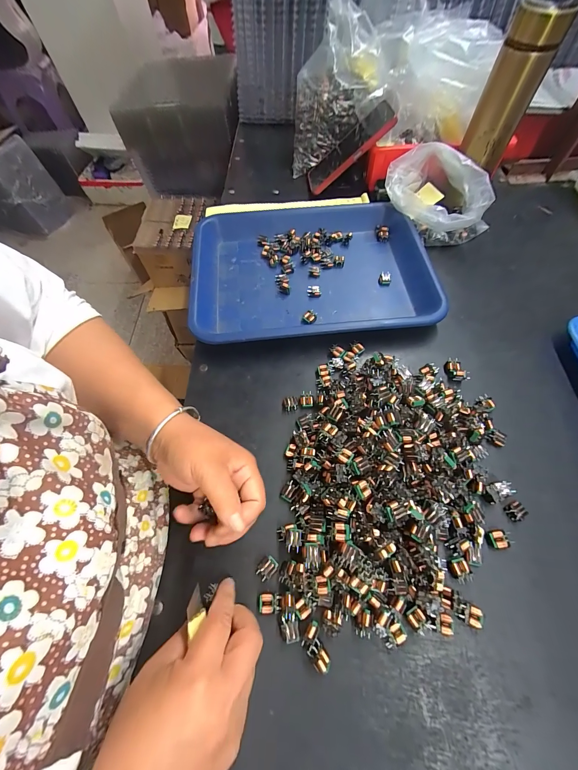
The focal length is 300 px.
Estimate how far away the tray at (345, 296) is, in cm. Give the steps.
Edge pixels: (189, 288), (433, 267)
Actual size ~ 36.3 cm
Size in the image = sqrt((433 - 189)**2 + (288 - 267)**2) = 245 px
Depth = focal length * actual size / size in the image = 300 * 36.3 / 245 = 44.4 cm
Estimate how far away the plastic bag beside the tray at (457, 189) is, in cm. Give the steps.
Edge pixels: (408, 151), (477, 236)
Actual size ~ 17.1 cm
Size in the image = sqrt((477 - 408)**2 + (236 - 151)**2) = 109 px
Depth = focal length * actual size / size in the image = 300 * 17.1 / 109 = 47.1 cm
